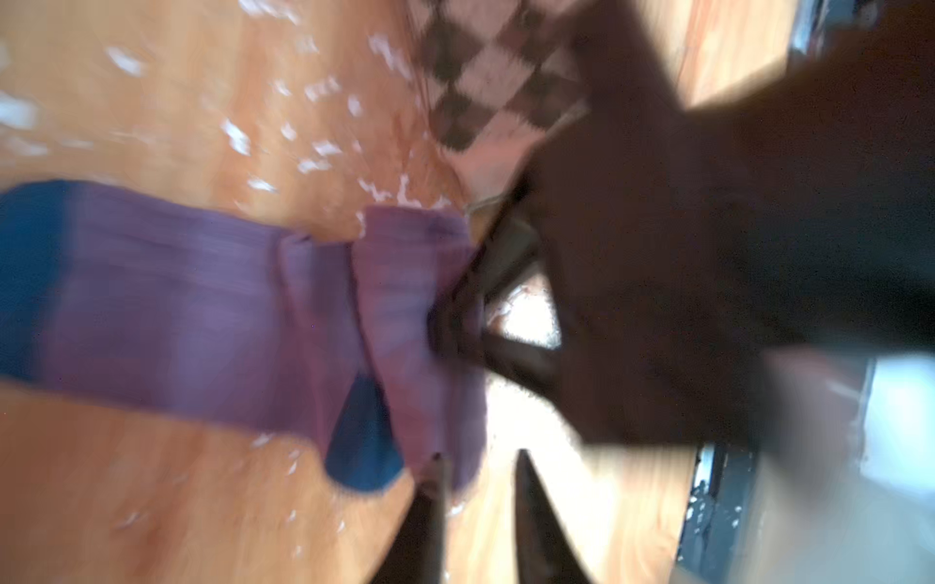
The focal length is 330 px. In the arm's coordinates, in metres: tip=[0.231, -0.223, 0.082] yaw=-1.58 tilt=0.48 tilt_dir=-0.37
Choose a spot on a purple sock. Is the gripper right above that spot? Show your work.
Purple sock: pixel (203, 303)
Spot straight below the gripper: (457, 425)
Offset right in the image ≈ -0.100 m
Offset up in the image ≈ 0.043 m
Image right, in the arm's axes = (cos(yaw), sin(yaw)) = (cos(-1.58), sin(-1.58)) = (-0.009, -1.000)
Image up, in the arm's axes = (-sin(yaw), cos(yaw)) = (1.000, -0.009)
Move = offset right * image right + offset up * image up = -0.100 * (-0.009, -1.000) + 0.043 * (1.000, -0.009) = (0.044, 0.100) m
Target = tip + move = (0.231, -0.223) + (0.044, 0.100) = (0.275, -0.123) m
Distance to move = sqrt(0.044^2 + 0.100^2) = 0.109 m
Lined up (within 0.02 m)? 0.109 >= 0.02, so no
